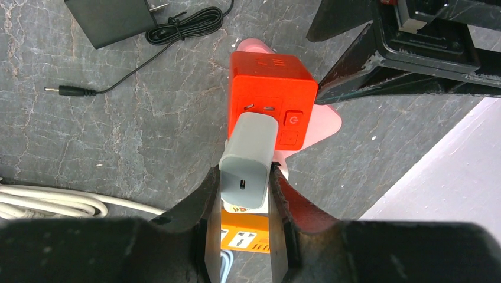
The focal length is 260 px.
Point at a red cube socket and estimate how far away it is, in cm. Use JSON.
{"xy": [273, 86], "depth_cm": 17.1}
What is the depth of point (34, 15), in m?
0.184
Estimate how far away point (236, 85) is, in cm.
16.9
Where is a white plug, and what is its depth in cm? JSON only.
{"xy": [247, 155], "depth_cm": 13.1}
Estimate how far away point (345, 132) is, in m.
0.358
